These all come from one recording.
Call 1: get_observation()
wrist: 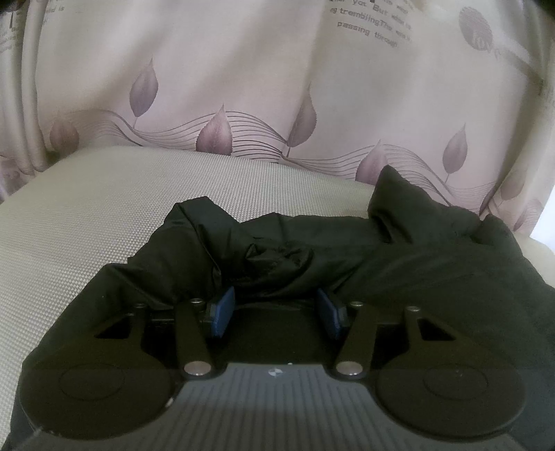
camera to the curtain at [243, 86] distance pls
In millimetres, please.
318
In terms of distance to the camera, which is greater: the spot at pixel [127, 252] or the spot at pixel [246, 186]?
spot at pixel [246, 186]
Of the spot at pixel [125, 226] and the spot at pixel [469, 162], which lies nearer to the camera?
spot at pixel [125, 226]
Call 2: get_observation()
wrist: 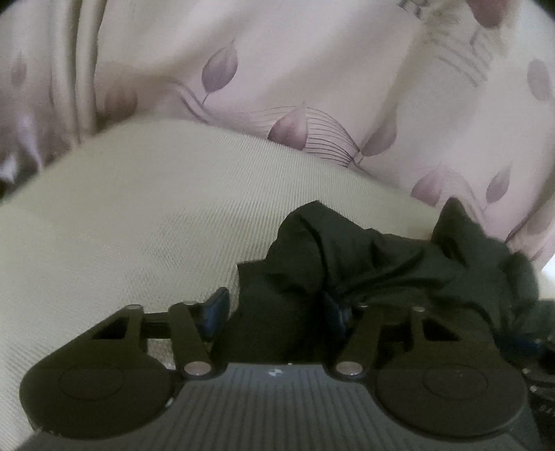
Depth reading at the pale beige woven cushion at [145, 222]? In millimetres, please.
209
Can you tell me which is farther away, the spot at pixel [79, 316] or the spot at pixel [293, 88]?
spot at pixel [293, 88]
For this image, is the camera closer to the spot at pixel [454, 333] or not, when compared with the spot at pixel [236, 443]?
no
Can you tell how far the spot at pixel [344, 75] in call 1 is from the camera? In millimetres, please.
271
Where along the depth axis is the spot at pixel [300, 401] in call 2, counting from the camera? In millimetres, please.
52
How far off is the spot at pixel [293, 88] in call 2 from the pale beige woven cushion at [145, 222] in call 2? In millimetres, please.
268
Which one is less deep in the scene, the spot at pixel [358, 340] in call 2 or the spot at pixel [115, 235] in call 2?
spot at pixel [358, 340] in call 2
